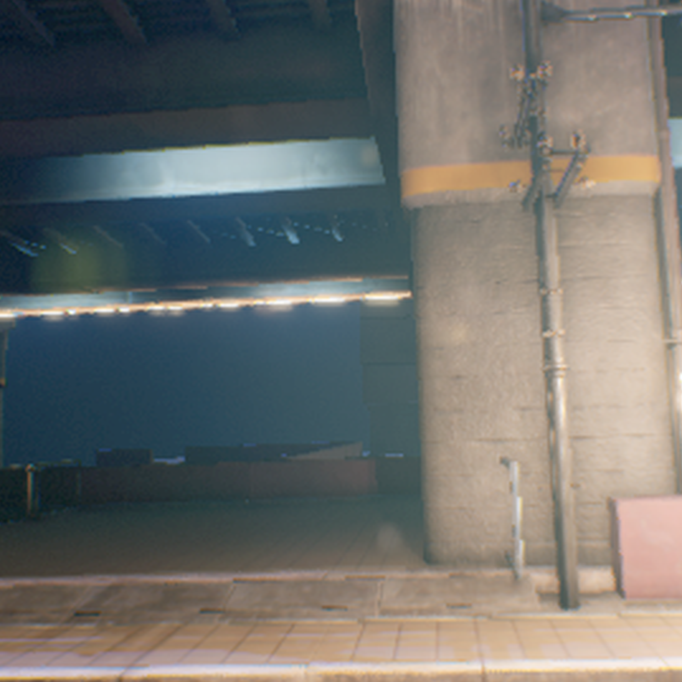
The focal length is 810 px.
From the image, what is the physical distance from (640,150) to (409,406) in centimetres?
4662

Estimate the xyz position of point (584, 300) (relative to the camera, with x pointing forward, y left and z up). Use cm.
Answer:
(989, -304, 51)

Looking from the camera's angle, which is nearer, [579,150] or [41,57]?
[579,150]

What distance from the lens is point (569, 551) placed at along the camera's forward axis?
26.0 feet

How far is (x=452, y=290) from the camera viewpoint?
10117mm

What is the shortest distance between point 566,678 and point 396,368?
1807 inches

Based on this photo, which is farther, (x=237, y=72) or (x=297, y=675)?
(x=237, y=72)

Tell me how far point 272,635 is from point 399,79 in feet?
22.9

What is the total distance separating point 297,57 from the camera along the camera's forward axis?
592 inches

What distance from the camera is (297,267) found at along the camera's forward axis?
31716 mm

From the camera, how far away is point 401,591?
8.48 meters

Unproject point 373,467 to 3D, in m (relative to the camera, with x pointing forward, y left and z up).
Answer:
(19.18, -0.83, -2.96)

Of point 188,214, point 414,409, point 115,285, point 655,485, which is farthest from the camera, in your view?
point 414,409

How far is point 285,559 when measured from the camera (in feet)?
35.1

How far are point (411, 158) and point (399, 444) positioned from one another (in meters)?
46.6

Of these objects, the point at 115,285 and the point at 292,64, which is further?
the point at 115,285

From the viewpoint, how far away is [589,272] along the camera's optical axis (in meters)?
9.92

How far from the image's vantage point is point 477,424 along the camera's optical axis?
32.5 ft

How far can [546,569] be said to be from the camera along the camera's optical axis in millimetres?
8817

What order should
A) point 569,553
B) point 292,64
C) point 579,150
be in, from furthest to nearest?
point 292,64 > point 569,553 > point 579,150

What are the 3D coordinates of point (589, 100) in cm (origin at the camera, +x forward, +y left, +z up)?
(1007, -318, 307)

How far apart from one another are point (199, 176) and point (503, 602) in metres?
15.3

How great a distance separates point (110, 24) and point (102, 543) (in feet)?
30.6
